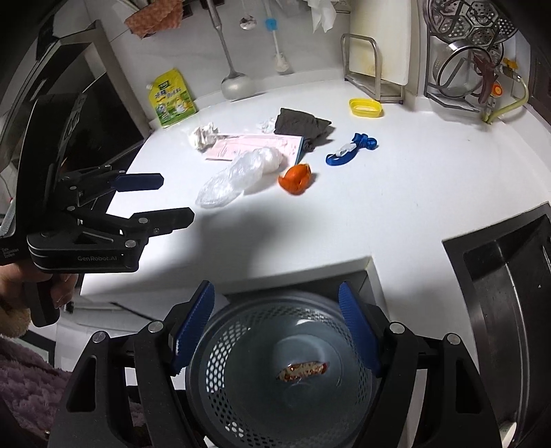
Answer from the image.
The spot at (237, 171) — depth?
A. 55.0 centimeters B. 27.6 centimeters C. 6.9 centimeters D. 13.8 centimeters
B
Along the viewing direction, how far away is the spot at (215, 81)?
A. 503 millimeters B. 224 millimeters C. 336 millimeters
A
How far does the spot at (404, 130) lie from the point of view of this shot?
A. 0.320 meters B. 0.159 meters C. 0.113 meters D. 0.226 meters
A
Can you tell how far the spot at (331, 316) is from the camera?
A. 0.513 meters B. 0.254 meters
B
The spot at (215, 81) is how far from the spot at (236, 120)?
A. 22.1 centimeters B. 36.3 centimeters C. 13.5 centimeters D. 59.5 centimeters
A
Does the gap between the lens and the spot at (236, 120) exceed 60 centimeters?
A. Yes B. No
B
